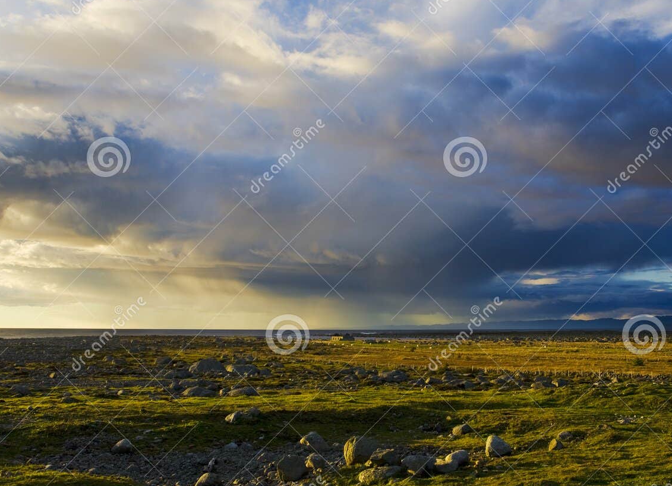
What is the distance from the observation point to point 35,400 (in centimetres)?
4096

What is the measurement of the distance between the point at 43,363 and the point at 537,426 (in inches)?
2544

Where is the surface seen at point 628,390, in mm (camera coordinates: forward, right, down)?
(39137, 22152, 11145)

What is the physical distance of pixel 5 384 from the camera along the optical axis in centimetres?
5110

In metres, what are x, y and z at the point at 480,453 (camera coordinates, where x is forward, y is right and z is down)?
(24.50, 6.76, 9.82)

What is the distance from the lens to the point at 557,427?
2917cm

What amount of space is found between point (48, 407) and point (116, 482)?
17.2 metres

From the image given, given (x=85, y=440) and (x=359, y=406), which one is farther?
(x=359, y=406)

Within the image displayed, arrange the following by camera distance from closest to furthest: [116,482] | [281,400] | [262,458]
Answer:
[116,482] → [262,458] → [281,400]

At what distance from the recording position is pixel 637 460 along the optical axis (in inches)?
842

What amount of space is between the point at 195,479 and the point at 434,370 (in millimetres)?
46603

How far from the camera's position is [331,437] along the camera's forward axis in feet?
101

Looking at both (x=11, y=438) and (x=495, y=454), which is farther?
(x=11, y=438)

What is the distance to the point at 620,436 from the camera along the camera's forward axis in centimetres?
2630

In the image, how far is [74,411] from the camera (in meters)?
34.5

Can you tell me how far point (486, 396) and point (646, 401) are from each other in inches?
451

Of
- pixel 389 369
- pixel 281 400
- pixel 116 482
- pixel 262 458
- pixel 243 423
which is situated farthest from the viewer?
pixel 389 369

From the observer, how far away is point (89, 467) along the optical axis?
25.4 metres

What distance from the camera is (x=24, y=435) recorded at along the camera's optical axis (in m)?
29.4

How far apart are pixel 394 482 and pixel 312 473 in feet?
13.8

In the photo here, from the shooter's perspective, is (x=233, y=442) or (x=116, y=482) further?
(x=233, y=442)

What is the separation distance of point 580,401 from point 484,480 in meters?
21.0

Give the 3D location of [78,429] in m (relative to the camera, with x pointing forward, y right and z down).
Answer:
(30.40, -13.92, 10.23)
